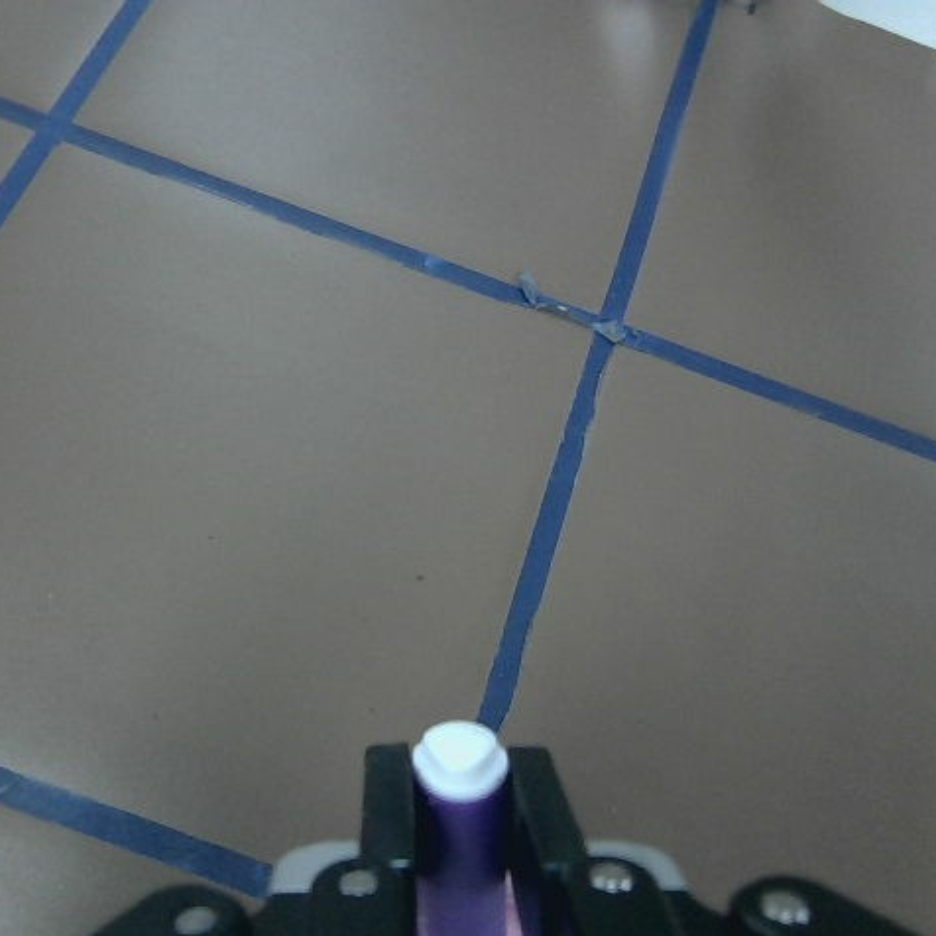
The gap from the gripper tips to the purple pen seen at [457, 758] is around 2 cm.
